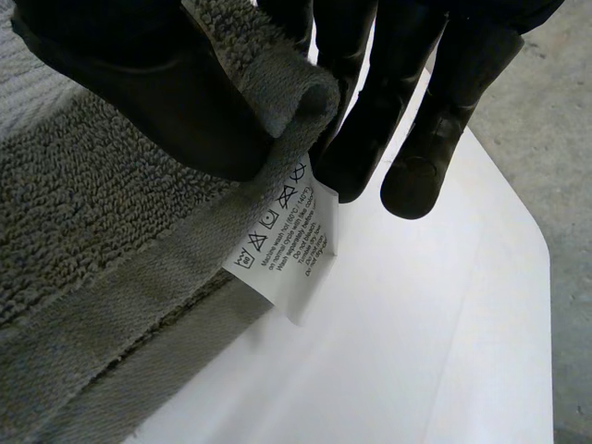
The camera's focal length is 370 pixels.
[request] Less than 260 mm from the camera: is that where the spot at (571,152) is? Return JSON.
[reply] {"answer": false}
[request] the depth at the spot at (565,211), in millimeters? Return JSON.
[reply] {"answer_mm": 493}
[request] I'd like the distance from the camera to the spot at (534,41). Measure in millimeters. Return JSON.
[reply] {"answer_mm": 431}
[request] Where along the depth axis is the spot at (528,85), counting from the camera, in millimeters? Return JSON.
[reply] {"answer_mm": 453}
[request] Estimate depth: the spot at (550,211). Measure in millimeters. Return JSON.
[reply] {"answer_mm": 502}
[request] Give me the range from the camera to the spot at (516,72). Measure in millimeters. Return JSON.
[reply] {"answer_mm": 454}
[request] depth of the spot at (562,166)
Measure in millimeters. Return JSON.
[reply] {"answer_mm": 472}
